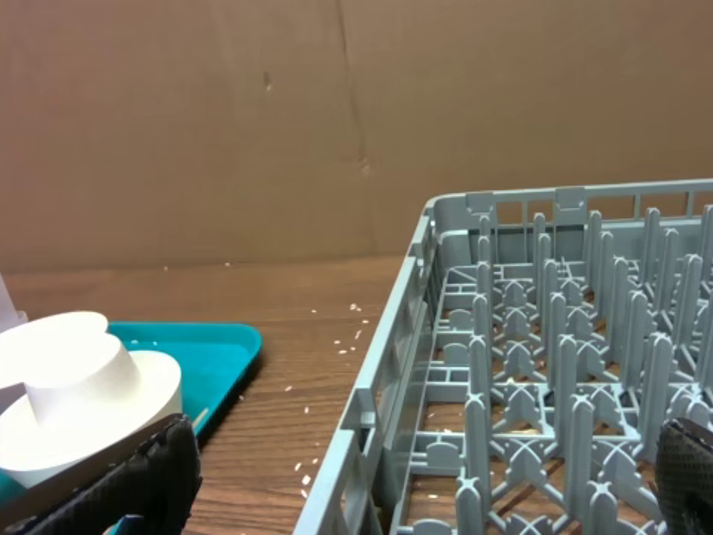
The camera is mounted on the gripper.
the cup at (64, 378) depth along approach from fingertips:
17.3 cm
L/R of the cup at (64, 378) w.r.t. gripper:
left
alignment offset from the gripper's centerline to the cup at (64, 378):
23.0 cm to the left, then 12.0 cm down
